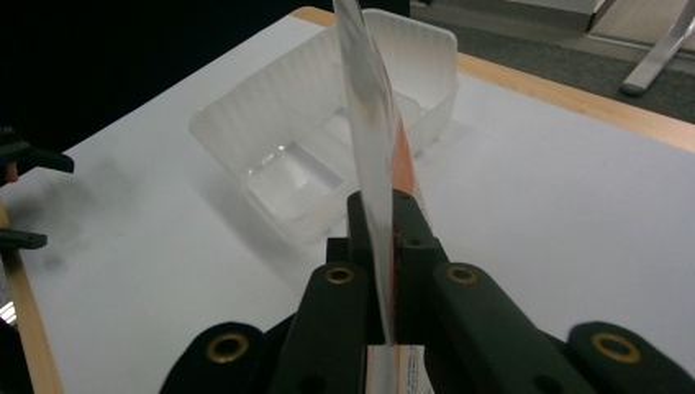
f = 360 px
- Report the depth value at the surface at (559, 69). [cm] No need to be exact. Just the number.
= 137
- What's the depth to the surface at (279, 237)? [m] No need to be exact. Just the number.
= 0.34
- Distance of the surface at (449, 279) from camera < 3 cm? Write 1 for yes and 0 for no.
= 0
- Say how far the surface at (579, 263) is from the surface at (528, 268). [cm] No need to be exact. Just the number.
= 4
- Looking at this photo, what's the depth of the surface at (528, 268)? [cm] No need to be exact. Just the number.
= 27
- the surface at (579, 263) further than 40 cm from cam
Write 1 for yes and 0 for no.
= 0
